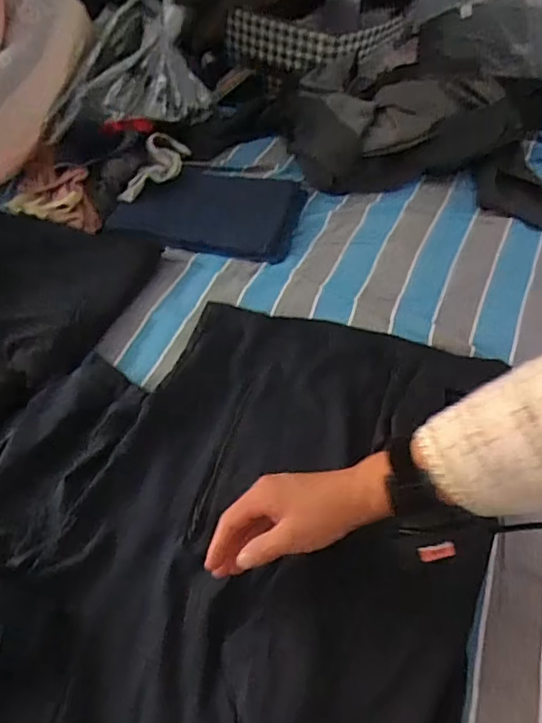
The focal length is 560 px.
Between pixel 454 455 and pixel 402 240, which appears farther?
pixel 402 240

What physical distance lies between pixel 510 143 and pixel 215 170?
0.51 m

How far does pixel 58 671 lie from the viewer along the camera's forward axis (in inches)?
18.80

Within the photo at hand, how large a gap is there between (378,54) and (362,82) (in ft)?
0.76

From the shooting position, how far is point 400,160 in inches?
36.48

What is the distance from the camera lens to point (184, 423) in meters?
0.66

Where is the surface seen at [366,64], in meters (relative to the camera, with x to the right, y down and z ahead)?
(0.200, -0.625, 1.190)

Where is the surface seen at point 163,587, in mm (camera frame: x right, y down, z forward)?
(-102, 214, 535)

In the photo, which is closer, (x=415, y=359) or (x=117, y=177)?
(x=415, y=359)

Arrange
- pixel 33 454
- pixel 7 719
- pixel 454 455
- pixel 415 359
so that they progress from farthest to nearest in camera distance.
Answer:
pixel 415 359
pixel 33 454
pixel 7 719
pixel 454 455

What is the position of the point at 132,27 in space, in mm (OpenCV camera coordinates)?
(-224, -541, 914)

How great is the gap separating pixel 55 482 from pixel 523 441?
45.6cm

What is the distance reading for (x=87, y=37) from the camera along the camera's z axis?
926 mm

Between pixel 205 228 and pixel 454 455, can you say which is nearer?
pixel 454 455

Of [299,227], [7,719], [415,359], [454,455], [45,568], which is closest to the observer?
[454,455]

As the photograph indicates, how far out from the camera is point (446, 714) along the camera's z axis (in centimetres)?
44.6

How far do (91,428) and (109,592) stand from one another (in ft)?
0.60

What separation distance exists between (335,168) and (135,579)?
68.3 centimetres

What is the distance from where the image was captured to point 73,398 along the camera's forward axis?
0.65 metres

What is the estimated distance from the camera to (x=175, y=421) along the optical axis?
0.65 m

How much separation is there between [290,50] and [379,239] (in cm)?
49.5

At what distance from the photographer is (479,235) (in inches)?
34.40

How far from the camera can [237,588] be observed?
1.644ft
